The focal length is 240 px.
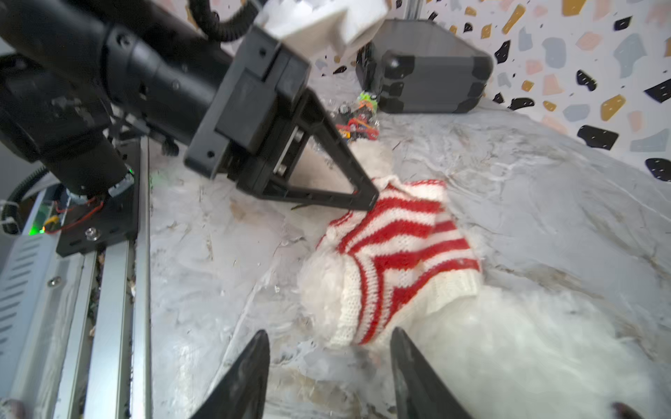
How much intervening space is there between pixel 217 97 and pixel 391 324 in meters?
0.14

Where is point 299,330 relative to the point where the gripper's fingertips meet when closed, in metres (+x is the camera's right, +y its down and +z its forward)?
(-0.026, 0.053, 0.117)

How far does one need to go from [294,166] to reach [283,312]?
0.14m

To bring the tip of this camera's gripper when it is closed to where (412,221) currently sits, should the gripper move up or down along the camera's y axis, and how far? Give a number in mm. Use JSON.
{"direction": "up", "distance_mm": 41}

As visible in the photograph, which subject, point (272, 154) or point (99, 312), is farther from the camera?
point (99, 312)

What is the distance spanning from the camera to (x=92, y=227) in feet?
0.87

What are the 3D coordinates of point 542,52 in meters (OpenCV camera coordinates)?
(0.438, -0.298, 0.487)

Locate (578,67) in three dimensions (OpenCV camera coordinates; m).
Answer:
(0.473, -0.248, 0.450)

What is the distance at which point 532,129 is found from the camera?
472 mm

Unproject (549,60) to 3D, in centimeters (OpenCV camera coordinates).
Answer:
(44.8, -27.9, 48.1)

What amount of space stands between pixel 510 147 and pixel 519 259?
24.3 centimetres

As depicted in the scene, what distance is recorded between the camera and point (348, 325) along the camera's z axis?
13.2cm

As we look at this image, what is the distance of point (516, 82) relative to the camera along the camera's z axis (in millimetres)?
541

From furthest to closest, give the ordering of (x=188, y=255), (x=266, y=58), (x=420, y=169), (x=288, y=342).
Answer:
1. (x=420, y=169)
2. (x=188, y=255)
3. (x=288, y=342)
4. (x=266, y=58)

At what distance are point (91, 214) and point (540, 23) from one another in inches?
32.09

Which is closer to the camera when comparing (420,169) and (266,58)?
(266,58)

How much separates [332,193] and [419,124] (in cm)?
39.0

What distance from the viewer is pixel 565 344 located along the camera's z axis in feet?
0.38

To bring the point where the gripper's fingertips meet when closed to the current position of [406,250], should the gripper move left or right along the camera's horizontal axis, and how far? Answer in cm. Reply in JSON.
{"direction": "right", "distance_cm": 5.0}

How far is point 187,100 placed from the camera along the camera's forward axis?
0.12 metres

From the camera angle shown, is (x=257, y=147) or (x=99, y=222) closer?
(x=257, y=147)

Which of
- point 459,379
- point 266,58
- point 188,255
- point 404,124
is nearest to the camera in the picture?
point 266,58

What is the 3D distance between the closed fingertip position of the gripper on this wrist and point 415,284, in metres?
0.07

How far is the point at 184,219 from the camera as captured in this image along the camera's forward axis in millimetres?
292

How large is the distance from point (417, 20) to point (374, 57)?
0.28 meters

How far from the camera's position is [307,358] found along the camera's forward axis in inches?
7.74

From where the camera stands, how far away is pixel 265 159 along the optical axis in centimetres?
12.9
